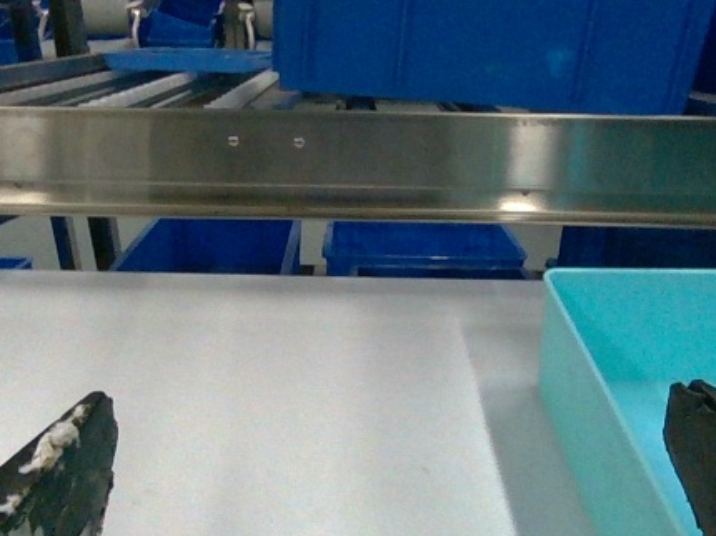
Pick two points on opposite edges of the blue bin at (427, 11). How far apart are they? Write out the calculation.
Real size ≈ 43.3 cm
Opposite edges: (276, 0), (702, 33)
Apparent size = √((702 - 276)² + (33 - 0)²) = 427 px
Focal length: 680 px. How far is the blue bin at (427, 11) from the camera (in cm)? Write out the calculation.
Depth = focal length × real size / apparent size = 680 × 43.3 / 427 = 69.0 cm
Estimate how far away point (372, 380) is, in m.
0.530
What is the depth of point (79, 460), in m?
0.086
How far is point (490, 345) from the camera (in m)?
0.571
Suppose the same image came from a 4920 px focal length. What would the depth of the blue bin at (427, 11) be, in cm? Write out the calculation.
Depth = focal length × real size / apparent size = 4920 × 43.3 / 427 = 498.9 cm
